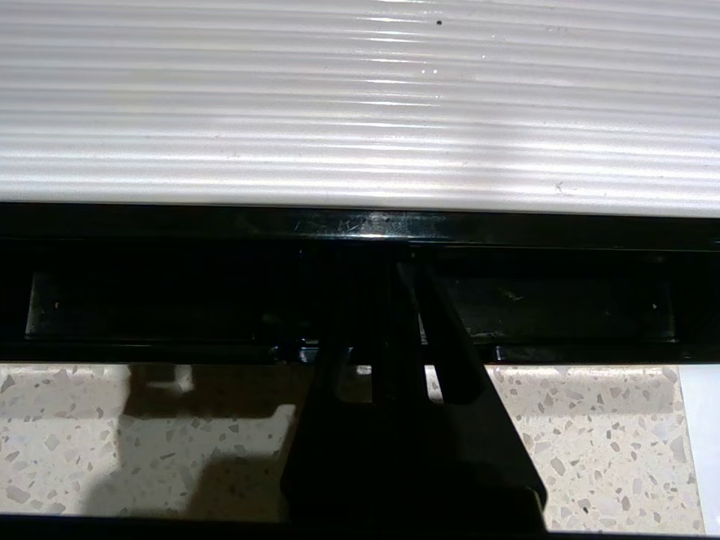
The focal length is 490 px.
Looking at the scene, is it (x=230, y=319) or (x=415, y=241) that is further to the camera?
(x=230, y=319)

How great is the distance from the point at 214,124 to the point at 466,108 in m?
0.051

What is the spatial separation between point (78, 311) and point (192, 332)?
1.32 inches

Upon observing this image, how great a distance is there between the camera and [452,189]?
96mm

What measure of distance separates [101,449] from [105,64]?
0.346 feet

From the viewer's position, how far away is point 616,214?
0.319 ft

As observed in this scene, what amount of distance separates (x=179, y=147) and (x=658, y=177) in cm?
9.6

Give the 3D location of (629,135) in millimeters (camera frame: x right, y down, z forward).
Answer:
(56, -28, 103)

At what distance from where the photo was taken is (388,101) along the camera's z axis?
3.92 inches

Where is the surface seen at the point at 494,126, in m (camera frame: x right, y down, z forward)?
(0.027, -0.029, 0.100)

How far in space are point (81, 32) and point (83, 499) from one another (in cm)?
12.2

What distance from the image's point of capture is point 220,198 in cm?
9.2

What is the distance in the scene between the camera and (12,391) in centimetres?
14.1

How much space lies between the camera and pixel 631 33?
110 millimetres

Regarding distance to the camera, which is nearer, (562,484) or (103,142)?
(103,142)

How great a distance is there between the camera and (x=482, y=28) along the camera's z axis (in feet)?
0.346

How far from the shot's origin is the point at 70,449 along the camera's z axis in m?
0.139

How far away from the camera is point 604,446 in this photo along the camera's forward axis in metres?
0.152

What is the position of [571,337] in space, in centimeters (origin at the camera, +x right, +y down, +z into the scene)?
(6.6, 2.1, 15.5)

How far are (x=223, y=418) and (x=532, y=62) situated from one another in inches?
4.86
